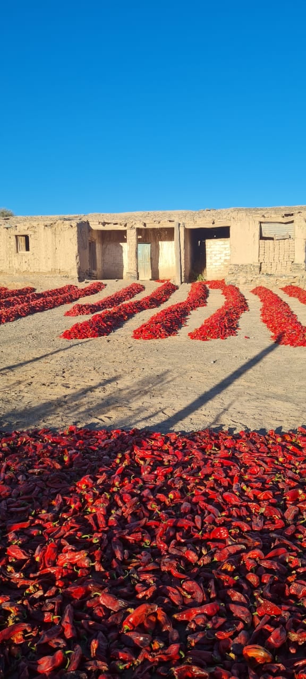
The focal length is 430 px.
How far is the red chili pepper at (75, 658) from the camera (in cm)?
207.4
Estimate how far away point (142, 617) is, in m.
2.344
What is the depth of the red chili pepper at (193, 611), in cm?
239.6
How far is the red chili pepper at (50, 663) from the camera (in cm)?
208.8
